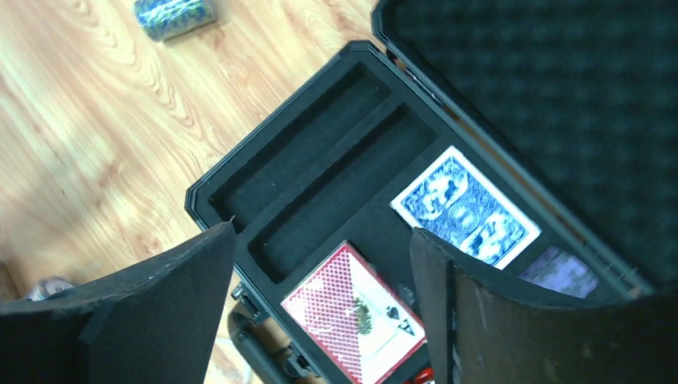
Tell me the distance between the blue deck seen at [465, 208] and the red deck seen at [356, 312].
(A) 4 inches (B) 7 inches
(A) 4 inches
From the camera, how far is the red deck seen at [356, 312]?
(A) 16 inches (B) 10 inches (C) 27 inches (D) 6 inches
(B) 10 inches
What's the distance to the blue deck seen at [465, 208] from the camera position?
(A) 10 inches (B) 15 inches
(A) 10 inches
